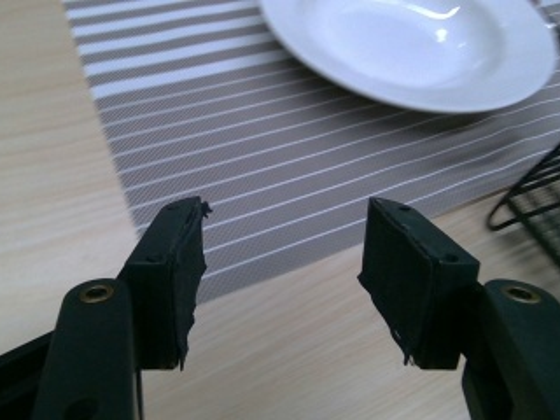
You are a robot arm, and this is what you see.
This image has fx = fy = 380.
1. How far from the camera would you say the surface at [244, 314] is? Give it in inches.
About 7.1 inches
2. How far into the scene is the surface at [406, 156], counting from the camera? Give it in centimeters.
About 24.7 centimeters
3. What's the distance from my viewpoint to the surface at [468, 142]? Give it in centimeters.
About 26.1 centimeters
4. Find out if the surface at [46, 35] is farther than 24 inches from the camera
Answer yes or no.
No
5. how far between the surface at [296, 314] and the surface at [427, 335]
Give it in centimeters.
About 11.2 centimeters
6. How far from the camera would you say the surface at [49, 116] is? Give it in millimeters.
About 225 millimeters
